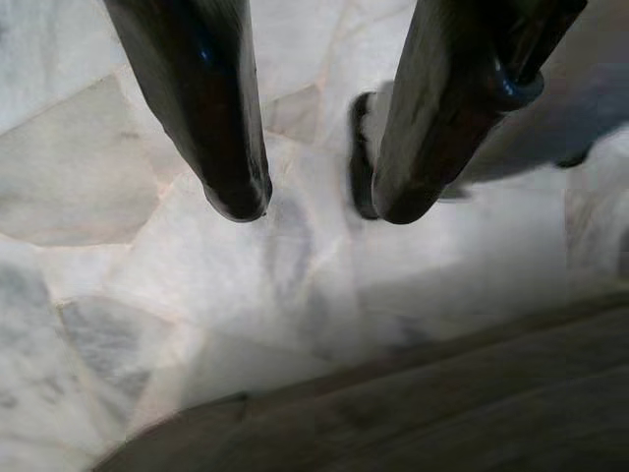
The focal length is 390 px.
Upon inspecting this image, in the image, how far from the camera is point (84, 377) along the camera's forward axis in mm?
617

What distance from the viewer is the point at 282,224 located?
61.9 cm

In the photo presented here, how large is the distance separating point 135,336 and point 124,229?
17.2 centimetres

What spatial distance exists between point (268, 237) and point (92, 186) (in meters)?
0.29

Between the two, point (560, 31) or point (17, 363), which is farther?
point (17, 363)

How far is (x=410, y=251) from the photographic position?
61.9 centimetres

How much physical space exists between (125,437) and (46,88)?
1.872 feet

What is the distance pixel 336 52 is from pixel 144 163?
35.3cm

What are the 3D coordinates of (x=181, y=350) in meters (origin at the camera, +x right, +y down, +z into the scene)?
(-0.221, 0.189, 0.618)

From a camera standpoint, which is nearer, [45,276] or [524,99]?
[524,99]

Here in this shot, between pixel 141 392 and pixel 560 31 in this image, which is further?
pixel 141 392

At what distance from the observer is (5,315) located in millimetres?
616

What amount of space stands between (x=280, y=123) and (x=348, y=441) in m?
0.48

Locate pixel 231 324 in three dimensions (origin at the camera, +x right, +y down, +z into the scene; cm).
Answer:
(-14.0, 14.7, 61.8)

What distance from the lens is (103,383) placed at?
2.025 feet

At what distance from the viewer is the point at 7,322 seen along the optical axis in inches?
24.27

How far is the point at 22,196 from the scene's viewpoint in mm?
615

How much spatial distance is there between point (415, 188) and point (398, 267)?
0.55m

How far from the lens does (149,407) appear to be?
617mm

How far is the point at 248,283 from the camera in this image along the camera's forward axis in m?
0.62

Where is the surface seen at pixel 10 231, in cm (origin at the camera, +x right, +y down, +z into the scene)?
(-49.6, -0.1, 61.5)
